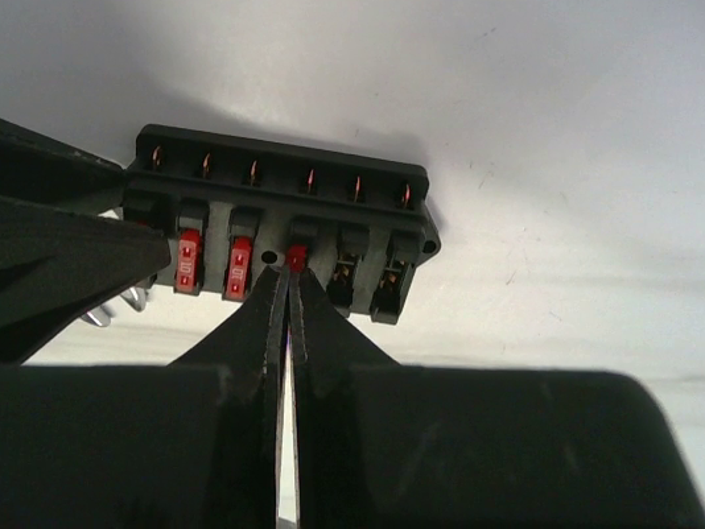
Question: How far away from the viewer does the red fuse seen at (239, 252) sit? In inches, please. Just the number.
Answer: 6.2

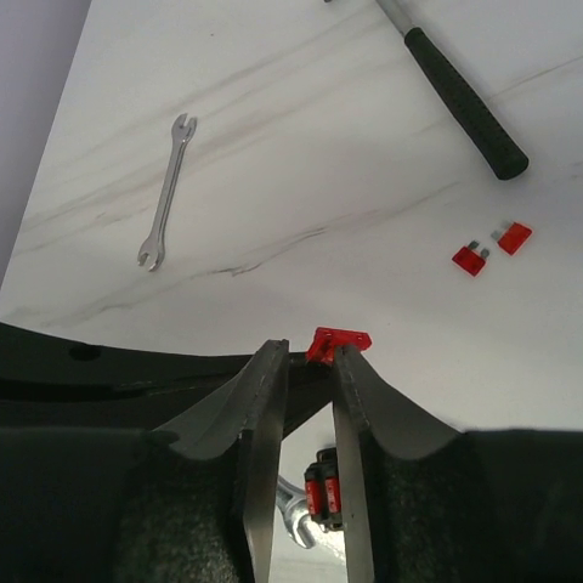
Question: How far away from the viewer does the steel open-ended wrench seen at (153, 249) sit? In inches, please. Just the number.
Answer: 18.2

